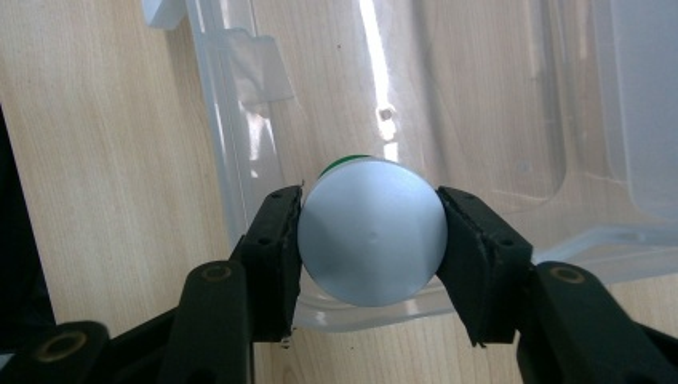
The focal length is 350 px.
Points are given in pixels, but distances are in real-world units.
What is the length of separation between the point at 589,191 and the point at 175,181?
255mm

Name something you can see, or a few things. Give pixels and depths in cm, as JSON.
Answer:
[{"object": "silver can", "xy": [370, 234], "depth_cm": 9.0}]

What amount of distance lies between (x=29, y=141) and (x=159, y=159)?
0.075m

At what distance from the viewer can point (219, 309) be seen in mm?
61

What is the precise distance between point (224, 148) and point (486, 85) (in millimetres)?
162

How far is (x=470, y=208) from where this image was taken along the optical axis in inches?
3.49

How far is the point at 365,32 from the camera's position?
0.666 feet

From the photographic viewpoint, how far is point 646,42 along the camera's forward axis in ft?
0.689

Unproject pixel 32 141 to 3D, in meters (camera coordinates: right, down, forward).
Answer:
(-0.179, -0.030, 0.202)

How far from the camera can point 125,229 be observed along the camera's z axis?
0.207 meters

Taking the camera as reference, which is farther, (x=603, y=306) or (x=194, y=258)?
(x=194, y=258)

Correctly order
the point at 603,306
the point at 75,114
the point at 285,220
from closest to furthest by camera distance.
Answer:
the point at 603,306, the point at 285,220, the point at 75,114

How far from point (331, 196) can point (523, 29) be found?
19.0 centimetres

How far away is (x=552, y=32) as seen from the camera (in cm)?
20.7

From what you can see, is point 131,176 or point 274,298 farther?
point 131,176

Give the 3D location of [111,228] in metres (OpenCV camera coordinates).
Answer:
(-0.136, 0.021, 0.207)

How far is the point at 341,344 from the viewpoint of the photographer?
0.217 meters

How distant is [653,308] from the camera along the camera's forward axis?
22.3cm
